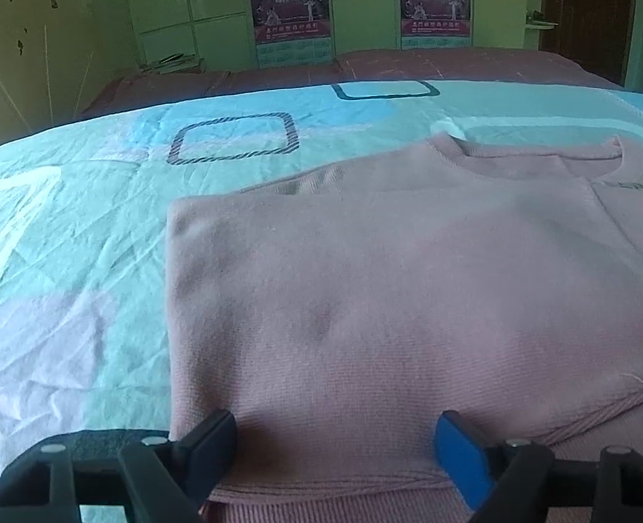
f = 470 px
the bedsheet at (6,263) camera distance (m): 0.245
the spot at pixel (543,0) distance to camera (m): 2.450
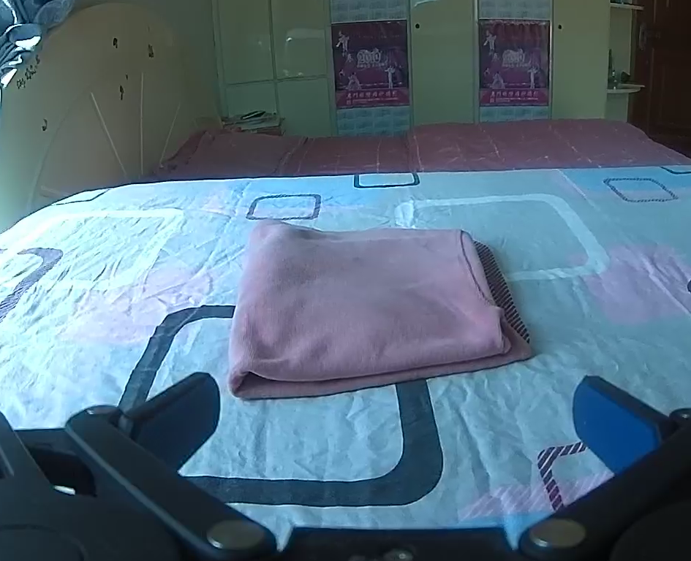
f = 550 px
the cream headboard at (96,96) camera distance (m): 1.373
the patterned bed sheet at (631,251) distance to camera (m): 0.589
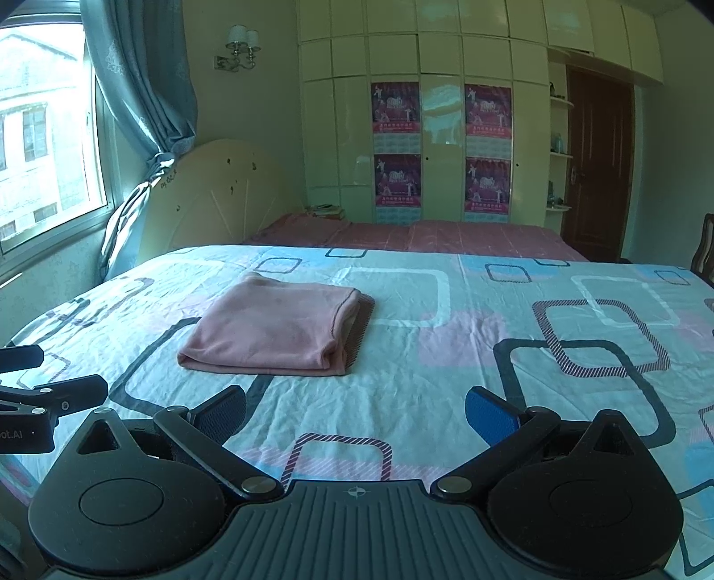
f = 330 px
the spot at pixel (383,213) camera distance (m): 2.705
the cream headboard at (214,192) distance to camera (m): 1.467
